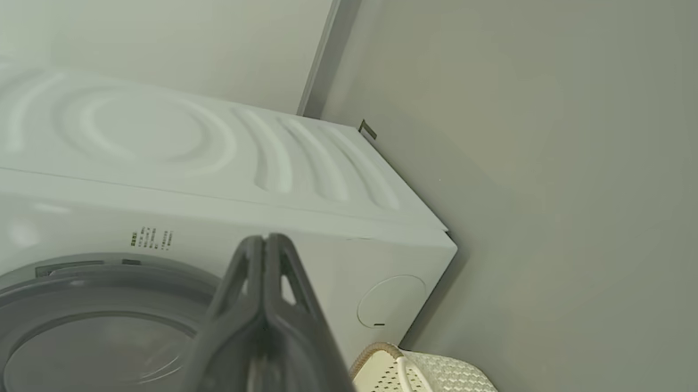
How far does the camera sit from pixel <692, 79>, in inches? Round it.
=> 18 inches.
Which of pixel <529, 361> and pixel <235, 85> is at the front, depth-wise?
=> Pixel <529, 361>.
Distance of pixel <666, 35> from the lens, in inches? Round it.
=> 19 inches.
